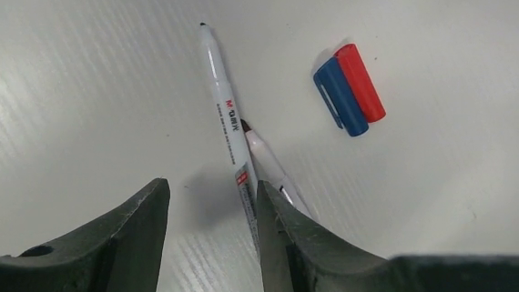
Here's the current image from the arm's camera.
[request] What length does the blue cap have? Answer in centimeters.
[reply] 4.0 cm
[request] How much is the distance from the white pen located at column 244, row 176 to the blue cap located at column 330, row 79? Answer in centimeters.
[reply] 6.5 cm
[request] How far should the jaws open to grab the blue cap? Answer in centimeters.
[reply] 1.4 cm
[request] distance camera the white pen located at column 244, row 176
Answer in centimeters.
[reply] 18.1 cm
